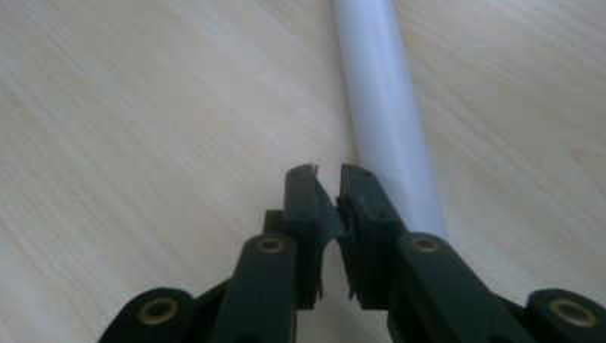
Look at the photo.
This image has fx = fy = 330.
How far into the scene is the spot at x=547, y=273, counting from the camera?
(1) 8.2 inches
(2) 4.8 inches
2
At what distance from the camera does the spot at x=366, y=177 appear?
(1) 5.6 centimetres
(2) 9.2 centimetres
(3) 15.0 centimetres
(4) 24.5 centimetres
2
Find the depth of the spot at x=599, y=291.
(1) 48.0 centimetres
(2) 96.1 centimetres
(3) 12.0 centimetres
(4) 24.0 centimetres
3
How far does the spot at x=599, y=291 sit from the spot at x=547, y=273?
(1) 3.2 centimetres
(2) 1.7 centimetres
2
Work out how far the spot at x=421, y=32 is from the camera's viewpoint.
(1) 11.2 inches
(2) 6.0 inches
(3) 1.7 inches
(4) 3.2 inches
2
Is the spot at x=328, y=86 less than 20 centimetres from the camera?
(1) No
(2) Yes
2
